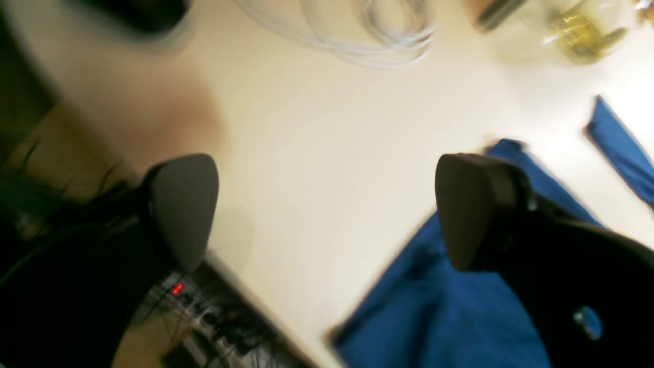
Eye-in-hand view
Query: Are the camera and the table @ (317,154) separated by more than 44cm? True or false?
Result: false
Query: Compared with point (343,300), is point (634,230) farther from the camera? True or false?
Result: true
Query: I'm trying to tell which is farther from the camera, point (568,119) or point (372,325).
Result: point (568,119)
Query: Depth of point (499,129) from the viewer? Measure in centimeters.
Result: 34.7
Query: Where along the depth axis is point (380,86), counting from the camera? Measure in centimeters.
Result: 31.2
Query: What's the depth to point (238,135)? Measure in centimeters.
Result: 24.6
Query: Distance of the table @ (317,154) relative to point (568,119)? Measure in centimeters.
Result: 38.1
